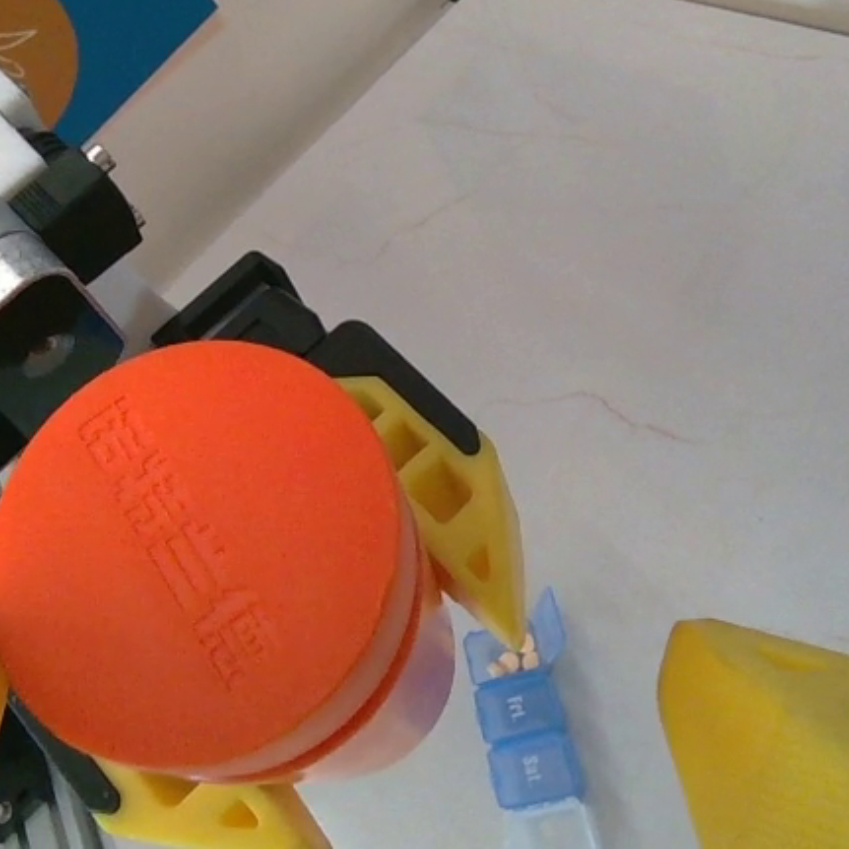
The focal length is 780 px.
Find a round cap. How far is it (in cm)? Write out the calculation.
Pixel: (192, 572)
Edges: (35, 713), (349, 400)
Size in pixels = sqrt((349 - 35)^2 + (713 - 400)^2) = 443 px
Physical size ≈ 4.8 cm
Distance = focal length * physical size / size in pixels = 780 * 4.8 / 443 = 8.5 cm
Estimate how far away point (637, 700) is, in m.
0.375
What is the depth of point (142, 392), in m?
0.094
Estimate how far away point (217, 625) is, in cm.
8.2
